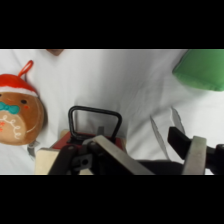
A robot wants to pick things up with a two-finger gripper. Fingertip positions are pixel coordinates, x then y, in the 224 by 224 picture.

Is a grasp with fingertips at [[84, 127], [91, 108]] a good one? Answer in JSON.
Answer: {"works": false, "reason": "off_balance"}

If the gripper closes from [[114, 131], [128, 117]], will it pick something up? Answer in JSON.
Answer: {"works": false, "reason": "finger_hits_object"}

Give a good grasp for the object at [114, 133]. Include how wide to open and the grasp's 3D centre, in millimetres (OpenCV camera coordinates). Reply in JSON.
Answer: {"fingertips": [[103, 119], [118, 105]], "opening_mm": 47, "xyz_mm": [-4, -2, 283]}

